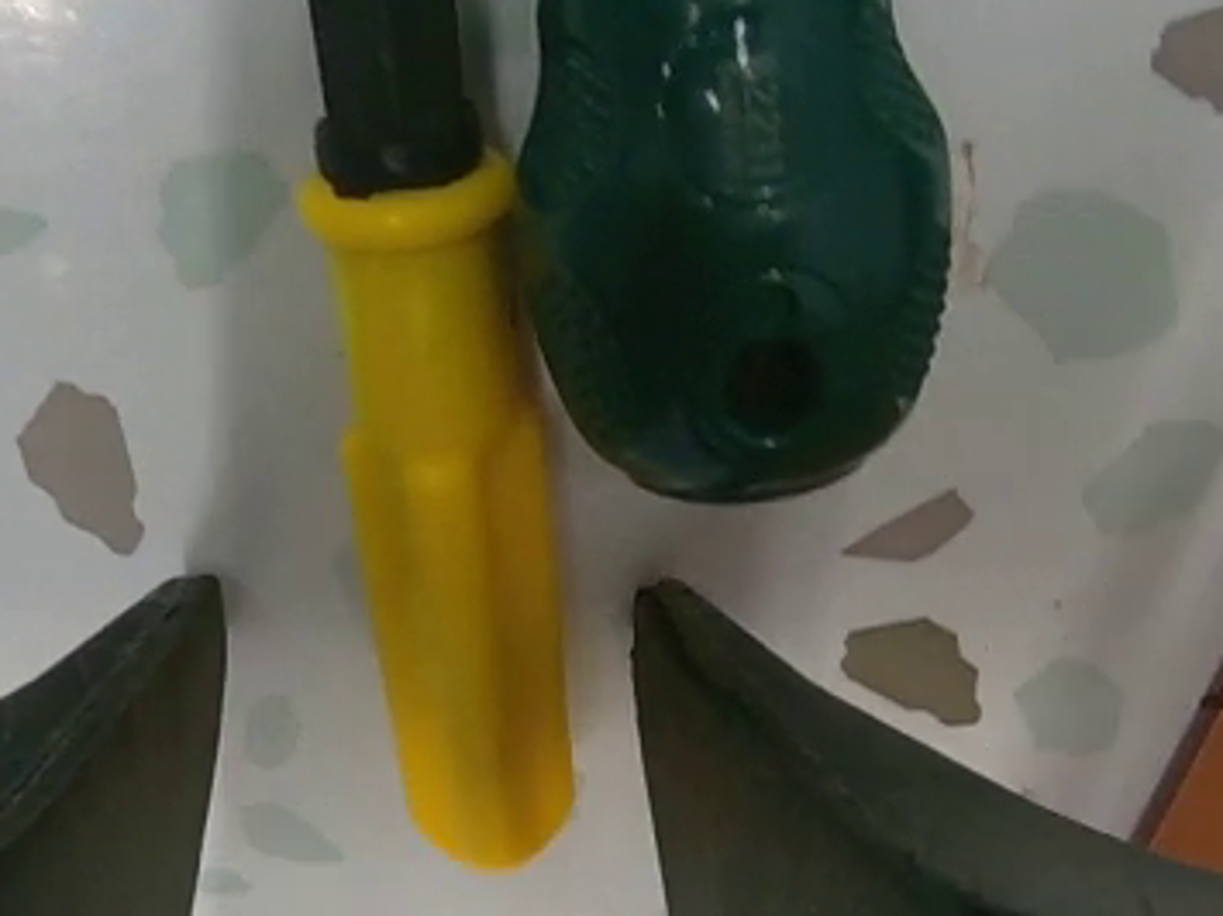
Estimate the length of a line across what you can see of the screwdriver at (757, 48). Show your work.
Real size ≈ 2.6 cm
Edges: (542, 48), (900, 48)
Apparent size = 900 - 542 = 358 px
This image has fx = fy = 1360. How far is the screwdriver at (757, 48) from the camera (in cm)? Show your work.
Depth = focal length * real size / apparent size = 1360 * 2.6 / 358 = 9.9 cm
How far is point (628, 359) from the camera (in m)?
0.103
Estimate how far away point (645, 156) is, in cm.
9.7
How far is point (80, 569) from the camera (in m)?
0.151
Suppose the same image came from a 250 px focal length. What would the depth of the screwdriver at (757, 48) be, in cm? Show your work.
Depth = focal length * real size / apparent size = 250 * 2.6 / 358 = 1.8 cm
